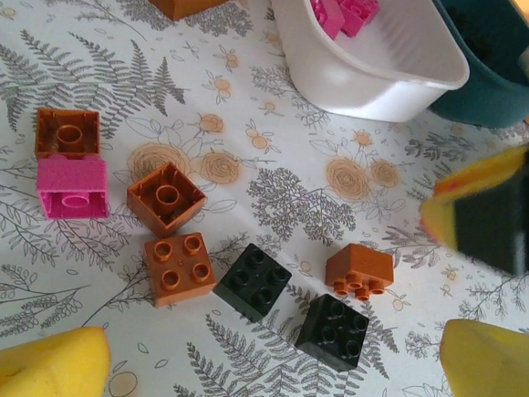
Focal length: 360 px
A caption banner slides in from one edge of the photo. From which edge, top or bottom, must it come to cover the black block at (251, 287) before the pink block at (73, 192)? bottom
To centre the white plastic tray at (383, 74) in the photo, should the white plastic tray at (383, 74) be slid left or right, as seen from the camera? left
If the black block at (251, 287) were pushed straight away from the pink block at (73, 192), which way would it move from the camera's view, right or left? right
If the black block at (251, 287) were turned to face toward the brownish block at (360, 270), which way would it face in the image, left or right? right
